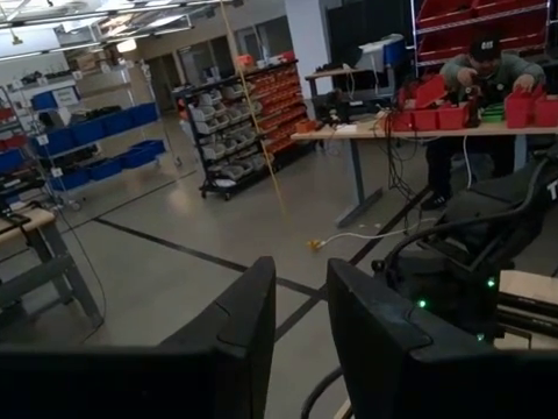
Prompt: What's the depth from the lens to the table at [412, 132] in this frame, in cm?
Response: The depth is 266.0 centimetres.

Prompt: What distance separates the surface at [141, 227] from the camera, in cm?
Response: Approximately 413.6 centimetres.

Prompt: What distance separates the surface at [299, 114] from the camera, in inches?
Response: Estimated at 194.7 inches.

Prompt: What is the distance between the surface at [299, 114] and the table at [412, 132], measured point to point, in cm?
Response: Roughly 248.2 centimetres.

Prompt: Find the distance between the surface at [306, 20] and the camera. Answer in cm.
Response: I'd say 487.5 centimetres.

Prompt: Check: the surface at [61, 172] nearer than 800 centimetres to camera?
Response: yes

